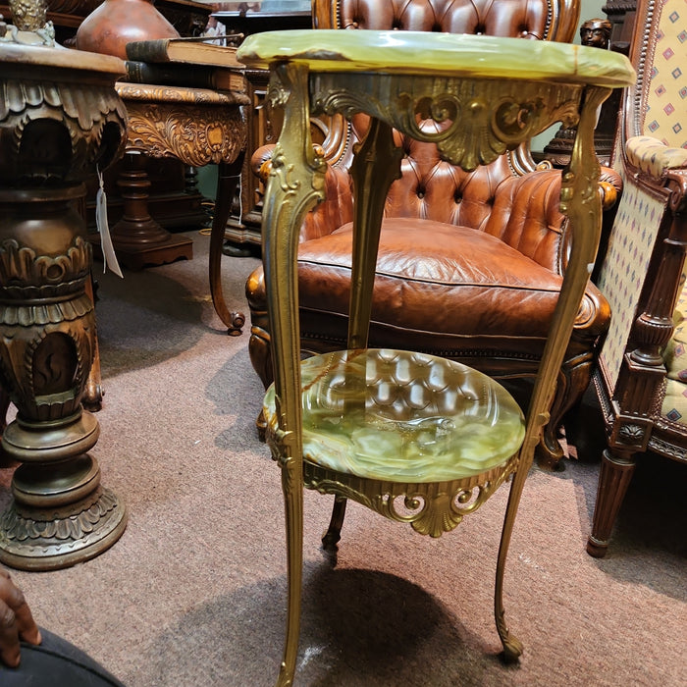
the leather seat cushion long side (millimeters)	533
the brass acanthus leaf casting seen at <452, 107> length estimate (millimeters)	282
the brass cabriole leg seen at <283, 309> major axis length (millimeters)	679
